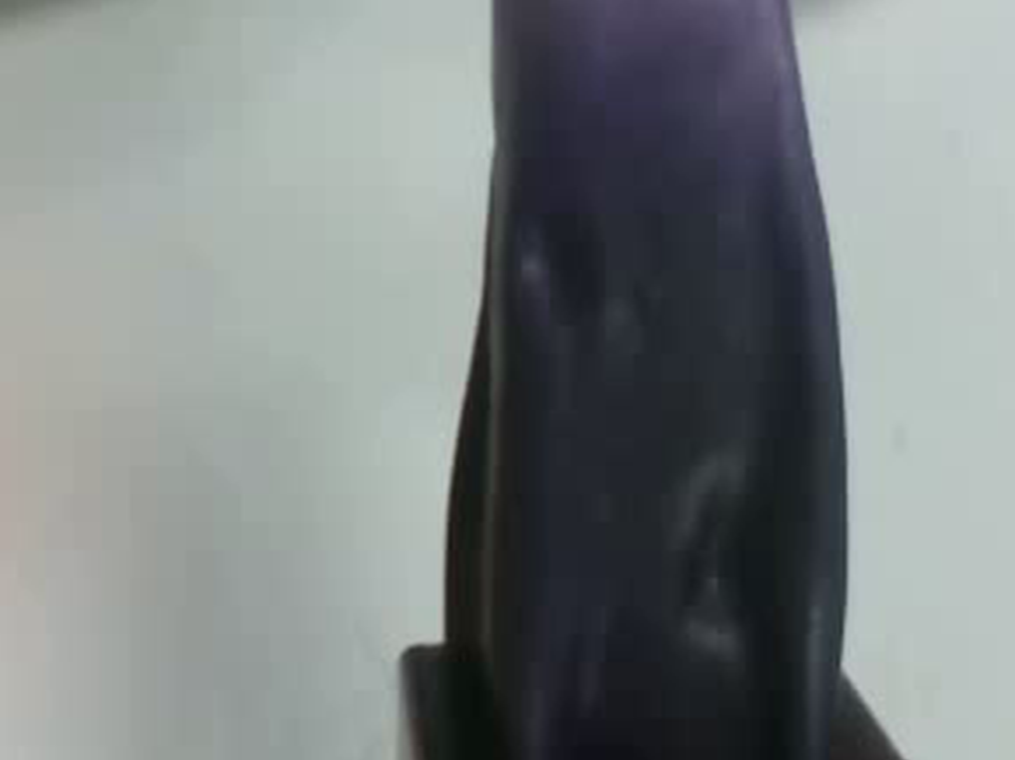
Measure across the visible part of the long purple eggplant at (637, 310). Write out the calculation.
Actual span: about 2.5 cm
Opposite edges: (485, 305), (834, 317)
Span in the image = sqrt((834 - 485)^2 + (317 - 305)^2) = 349 px
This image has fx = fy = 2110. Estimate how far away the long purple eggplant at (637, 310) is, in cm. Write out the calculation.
Depth = focal length * actual span / span in the image = 2110 * 2.5 / 349 = 15.1 cm
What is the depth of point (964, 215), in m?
0.327
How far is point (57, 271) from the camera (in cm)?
33.4
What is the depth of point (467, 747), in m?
0.149
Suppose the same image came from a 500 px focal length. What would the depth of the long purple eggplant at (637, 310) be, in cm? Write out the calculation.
Depth = focal length * actual span / span in the image = 500 * 2.5 / 349 = 3.6 cm
